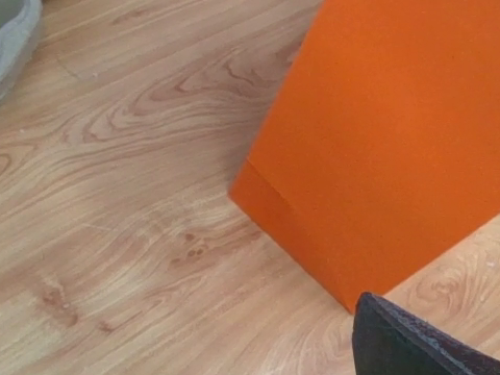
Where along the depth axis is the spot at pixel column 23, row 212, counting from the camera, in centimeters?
40.4 centimeters.

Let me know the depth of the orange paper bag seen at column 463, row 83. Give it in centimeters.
26.0 centimeters.

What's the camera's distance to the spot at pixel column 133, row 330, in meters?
0.390 meters.

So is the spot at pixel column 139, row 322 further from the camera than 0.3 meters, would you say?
Yes.

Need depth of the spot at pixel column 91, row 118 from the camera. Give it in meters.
0.444 meters.

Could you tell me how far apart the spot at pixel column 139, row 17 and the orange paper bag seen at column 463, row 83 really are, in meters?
0.291 meters.

